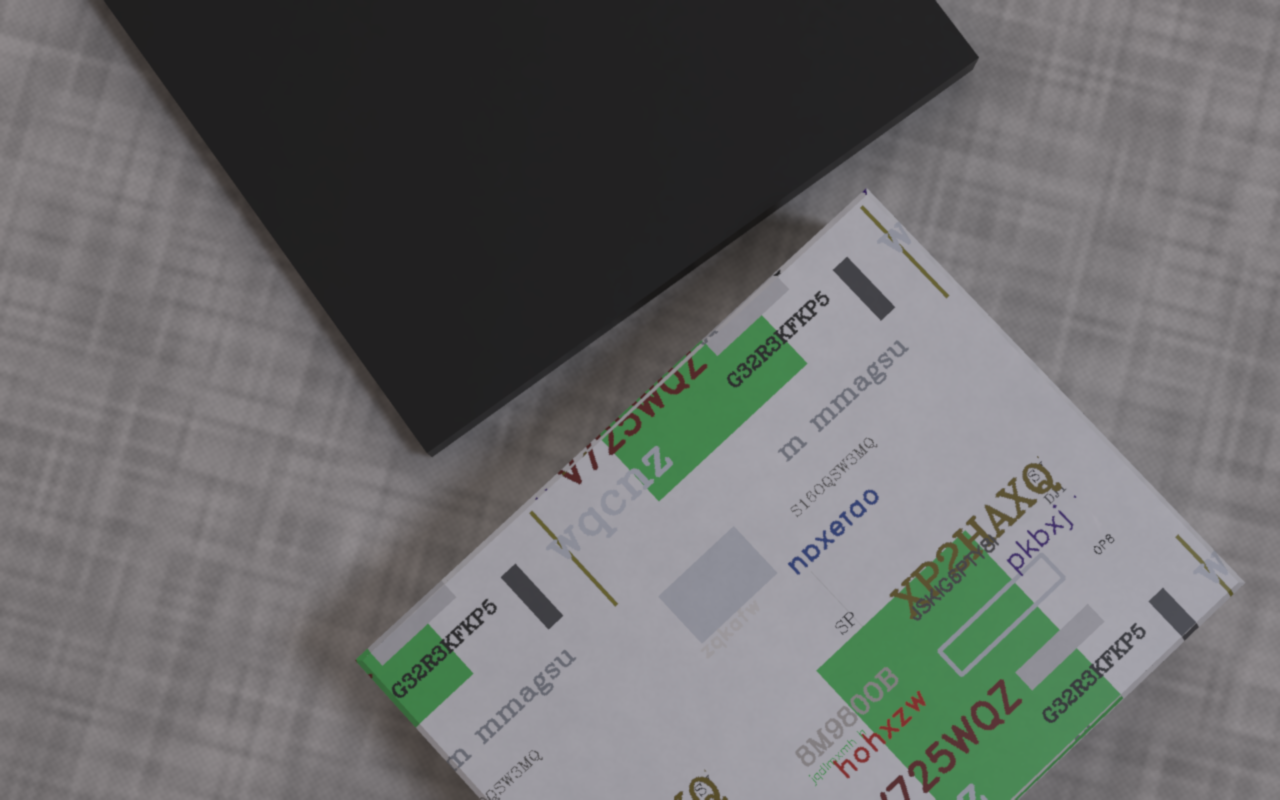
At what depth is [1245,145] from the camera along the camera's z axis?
0.322 meters

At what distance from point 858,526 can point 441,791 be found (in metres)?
0.075

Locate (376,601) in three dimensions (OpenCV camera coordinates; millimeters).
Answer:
(-38, 29, 316)

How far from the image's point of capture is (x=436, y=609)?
0.285 metres

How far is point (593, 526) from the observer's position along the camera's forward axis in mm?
286

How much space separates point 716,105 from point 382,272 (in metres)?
0.054

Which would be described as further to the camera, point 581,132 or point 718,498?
point 581,132

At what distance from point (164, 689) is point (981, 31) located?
0.508 feet

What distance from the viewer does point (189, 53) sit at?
0.319 metres

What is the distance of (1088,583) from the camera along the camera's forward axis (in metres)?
0.285

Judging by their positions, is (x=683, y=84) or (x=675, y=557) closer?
(x=675, y=557)

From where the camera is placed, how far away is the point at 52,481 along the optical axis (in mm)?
319

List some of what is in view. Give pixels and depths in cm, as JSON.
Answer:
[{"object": "box", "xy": [812, 566], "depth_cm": 28.5}]

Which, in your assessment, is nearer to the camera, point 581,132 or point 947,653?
point 947,653

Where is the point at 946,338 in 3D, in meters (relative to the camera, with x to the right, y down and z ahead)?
(0.041, -0.008, 0.288)

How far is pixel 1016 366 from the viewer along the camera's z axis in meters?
0.288

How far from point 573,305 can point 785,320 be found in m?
0.038

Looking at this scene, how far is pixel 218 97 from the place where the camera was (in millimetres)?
318
